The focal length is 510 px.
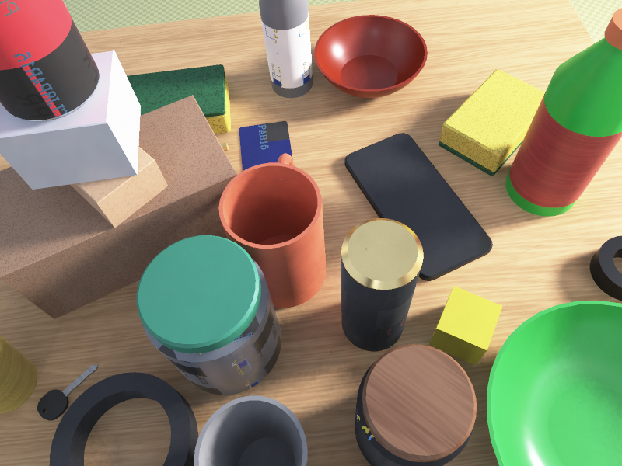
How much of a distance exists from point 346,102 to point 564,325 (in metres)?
0.325

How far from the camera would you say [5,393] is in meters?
0.392

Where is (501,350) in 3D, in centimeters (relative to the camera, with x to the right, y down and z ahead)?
(14.3, 8.8, 38.2)

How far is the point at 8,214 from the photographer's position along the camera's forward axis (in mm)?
414

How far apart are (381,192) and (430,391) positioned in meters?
0.237

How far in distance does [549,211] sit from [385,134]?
182 millimetres

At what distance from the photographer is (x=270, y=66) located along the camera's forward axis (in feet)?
1.835

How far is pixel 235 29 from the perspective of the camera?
653 millimetres

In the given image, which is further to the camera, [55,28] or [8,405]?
[8,405]

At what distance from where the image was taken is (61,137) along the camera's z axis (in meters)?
0.339

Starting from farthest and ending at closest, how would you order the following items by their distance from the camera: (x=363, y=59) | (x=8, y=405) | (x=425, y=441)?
(x=363, y=59), (x=8, y=405), (x=425, y=441)

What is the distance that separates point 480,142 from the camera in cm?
49.5

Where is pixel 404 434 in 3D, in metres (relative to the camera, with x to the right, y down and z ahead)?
(0.055, 0.118, 0.297)

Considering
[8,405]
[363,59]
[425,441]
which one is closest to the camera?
[425,441]

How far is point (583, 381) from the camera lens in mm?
404

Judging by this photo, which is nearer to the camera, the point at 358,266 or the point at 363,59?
the point at 358,266

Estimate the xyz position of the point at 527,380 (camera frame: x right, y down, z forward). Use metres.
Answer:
(0.170, 0.117, 0.400)

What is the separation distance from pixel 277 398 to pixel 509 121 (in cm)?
34.6

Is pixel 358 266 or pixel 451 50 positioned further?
pixel 451 50

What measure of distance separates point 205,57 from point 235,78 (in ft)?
0.185

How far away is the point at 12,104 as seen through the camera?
321mm

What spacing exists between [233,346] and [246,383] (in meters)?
0.077

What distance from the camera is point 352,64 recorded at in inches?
23.73
